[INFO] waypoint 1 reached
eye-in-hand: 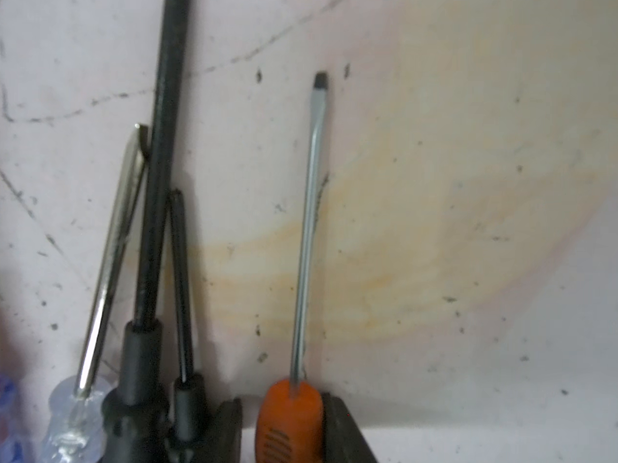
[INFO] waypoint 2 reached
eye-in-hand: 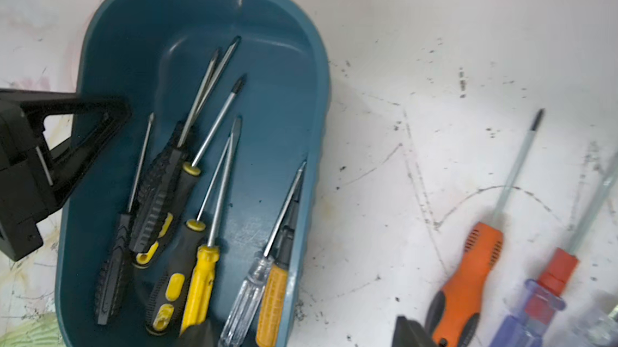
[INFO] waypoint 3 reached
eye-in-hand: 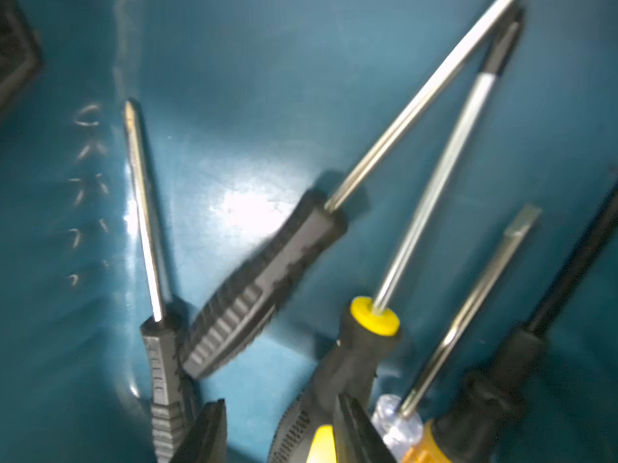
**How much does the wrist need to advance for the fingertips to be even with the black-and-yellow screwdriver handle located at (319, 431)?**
0.4 in

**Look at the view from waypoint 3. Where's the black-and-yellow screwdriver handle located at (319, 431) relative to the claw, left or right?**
right

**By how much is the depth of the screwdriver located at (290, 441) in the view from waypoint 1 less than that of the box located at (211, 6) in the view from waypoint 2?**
6.4 in

